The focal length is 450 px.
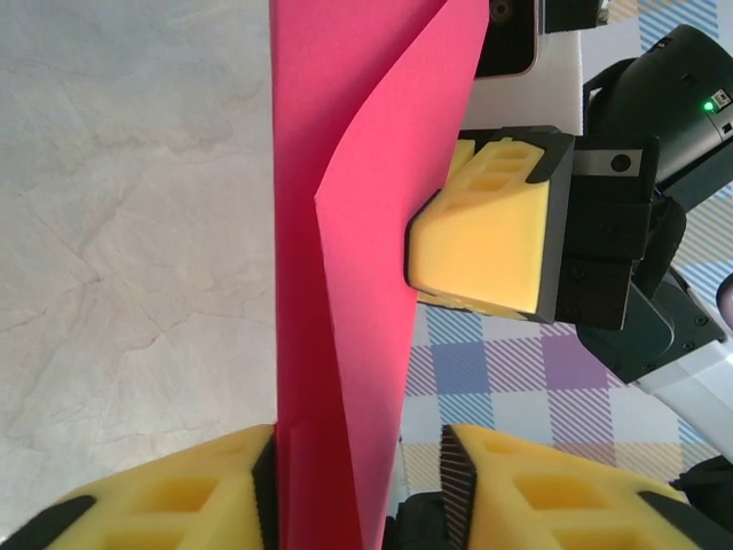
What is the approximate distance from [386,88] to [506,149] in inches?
2.42

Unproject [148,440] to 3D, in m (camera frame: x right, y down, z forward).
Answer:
(-0.131, 0.101, 0.275)

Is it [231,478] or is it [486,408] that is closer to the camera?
[231,478]

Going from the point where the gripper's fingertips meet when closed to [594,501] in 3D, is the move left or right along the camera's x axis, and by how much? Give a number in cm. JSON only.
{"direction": "right", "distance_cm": 3.2}

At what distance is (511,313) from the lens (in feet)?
0.40

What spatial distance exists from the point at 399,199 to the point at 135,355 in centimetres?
23.9

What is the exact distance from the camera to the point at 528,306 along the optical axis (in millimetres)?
113

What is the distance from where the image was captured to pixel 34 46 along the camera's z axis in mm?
234

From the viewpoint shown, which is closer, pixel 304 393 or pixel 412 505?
pixel 304 393

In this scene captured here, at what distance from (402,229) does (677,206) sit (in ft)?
0.62

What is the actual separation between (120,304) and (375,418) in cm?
23.0

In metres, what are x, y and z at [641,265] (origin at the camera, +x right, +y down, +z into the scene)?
(0.146, -0.006, 0.231)

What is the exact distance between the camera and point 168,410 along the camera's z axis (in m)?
0.29

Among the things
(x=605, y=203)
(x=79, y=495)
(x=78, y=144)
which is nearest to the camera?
(x=79, y=495)

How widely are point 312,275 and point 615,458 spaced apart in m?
0.77

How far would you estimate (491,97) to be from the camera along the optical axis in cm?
16.0

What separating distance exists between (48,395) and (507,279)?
228 millimetres

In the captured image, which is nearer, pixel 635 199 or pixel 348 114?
pixel 348 114

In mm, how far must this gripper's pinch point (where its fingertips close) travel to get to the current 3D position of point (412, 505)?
419

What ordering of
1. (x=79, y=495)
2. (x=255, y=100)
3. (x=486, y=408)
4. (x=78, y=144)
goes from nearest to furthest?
(x=79, y=495) < (x=78, y=144) < (x=255, y=100) < (x=486, y=408)

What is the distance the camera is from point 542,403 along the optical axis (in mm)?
702

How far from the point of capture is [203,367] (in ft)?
1.08

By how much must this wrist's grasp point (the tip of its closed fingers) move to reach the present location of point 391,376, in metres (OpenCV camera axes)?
(0.006, -0.014, 0.004)

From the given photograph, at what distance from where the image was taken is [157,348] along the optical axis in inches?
11.43

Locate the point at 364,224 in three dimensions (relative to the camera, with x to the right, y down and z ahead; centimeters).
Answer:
(0.1, -1.0, 8.4)

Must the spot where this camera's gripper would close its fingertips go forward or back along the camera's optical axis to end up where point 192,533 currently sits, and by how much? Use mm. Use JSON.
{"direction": "back", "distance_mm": 38}

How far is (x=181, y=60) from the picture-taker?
345 mm
